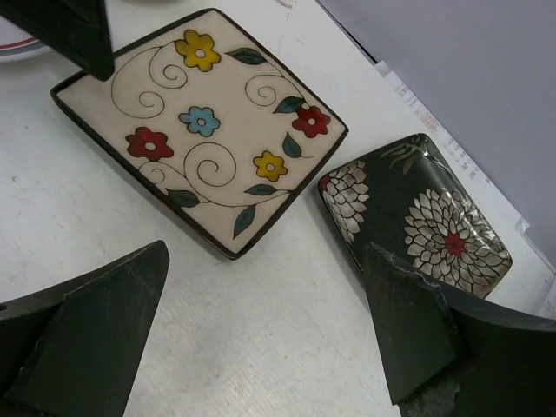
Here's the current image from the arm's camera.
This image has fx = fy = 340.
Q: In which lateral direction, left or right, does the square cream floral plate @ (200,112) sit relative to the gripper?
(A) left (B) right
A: (A)
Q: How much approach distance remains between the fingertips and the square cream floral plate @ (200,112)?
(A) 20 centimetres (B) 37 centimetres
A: (A)
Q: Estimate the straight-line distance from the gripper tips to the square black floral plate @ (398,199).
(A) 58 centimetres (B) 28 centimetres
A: (B)
